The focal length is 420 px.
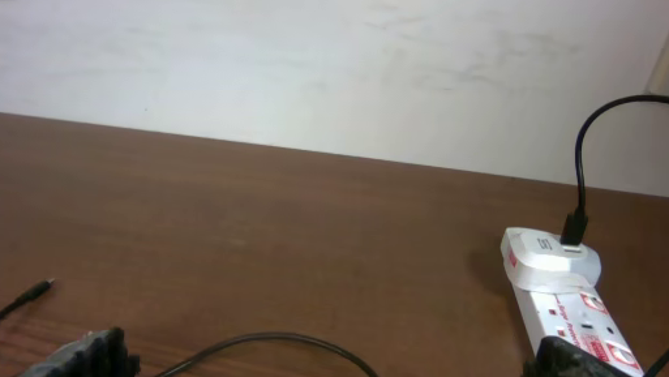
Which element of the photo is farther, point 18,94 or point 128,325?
point 18,94

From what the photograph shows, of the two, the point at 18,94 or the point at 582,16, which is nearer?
the point at 582,16

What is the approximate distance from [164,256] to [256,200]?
0.440 ft

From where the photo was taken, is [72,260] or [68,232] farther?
[68,232]

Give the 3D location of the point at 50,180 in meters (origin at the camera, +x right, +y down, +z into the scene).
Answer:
(-0.338, -0.009, 0.498)

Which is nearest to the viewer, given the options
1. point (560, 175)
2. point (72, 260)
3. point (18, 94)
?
point (72, 260)

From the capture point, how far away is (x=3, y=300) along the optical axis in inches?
12.79

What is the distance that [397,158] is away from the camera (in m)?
0.624

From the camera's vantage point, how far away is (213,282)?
365 mm

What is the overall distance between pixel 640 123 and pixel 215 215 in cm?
55.3

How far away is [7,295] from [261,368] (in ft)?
0.713

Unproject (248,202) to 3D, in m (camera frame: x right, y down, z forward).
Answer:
(-0.100, 0.017, 0.489)

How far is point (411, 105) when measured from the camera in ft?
1.918

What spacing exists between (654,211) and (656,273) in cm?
16.3

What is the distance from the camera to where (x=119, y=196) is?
0.480 metres

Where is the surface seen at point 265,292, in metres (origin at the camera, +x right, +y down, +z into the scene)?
(-0.059, 0.089, 0.358)

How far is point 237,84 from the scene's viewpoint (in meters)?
0.604

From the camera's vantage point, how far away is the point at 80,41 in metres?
0.606

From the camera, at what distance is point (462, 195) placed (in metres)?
0.555

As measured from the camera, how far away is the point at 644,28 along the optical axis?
0.502m

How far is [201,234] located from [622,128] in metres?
0.550

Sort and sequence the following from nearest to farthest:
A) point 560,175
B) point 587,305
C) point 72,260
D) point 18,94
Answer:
point 587,305
point 72,260
point 560,175
point 18,94

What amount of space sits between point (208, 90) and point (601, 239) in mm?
546
